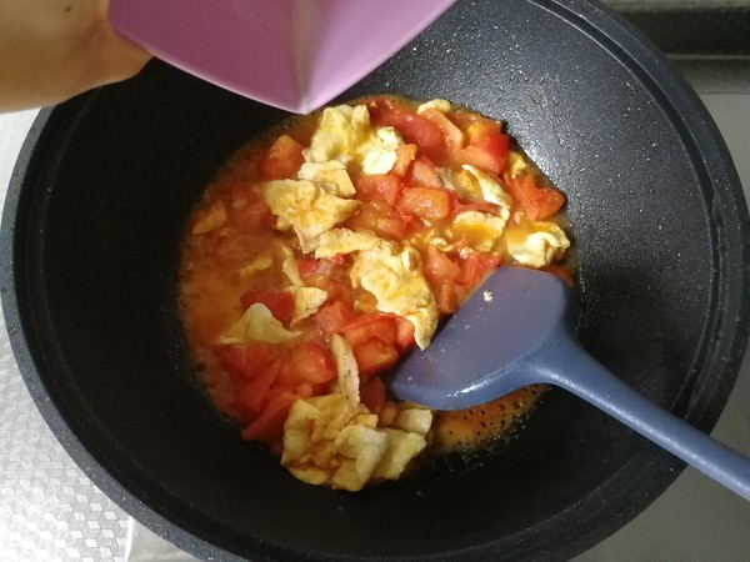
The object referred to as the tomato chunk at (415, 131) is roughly thirty-seven millimetres long.
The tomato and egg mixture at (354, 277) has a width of one hundred seventy-six millimetres.
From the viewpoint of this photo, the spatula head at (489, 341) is four hundred sixty millimetres away.
